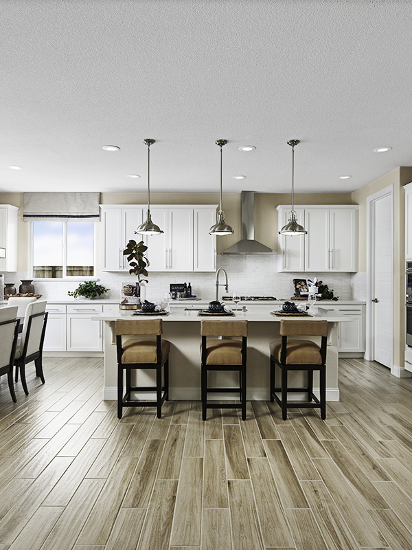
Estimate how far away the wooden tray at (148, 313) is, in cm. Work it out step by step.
Opposite edges: (132, 313), (169, 313)
Actual size ≈ 37.2 cm
Apparent size = 169 - 132 = 37 px
Focal length ≈ 410 px
Distance = focal length · actual size / apparent size = 410 · 37.2 / 37 = 412.2 cm
